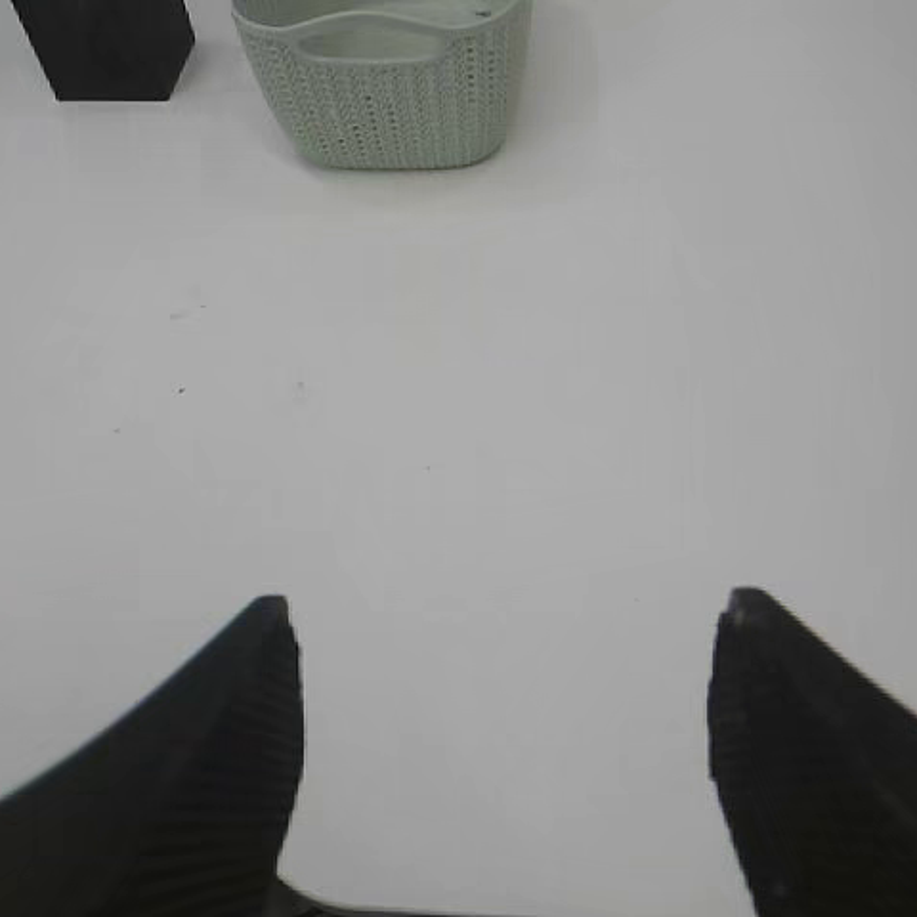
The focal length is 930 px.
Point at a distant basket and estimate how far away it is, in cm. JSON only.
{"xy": [384, 79], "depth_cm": 47.2}
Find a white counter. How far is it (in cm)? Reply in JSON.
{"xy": [660, 381], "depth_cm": 43.0}
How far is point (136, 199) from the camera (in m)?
0.525
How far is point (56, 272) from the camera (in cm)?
49.1
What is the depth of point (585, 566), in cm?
37.3
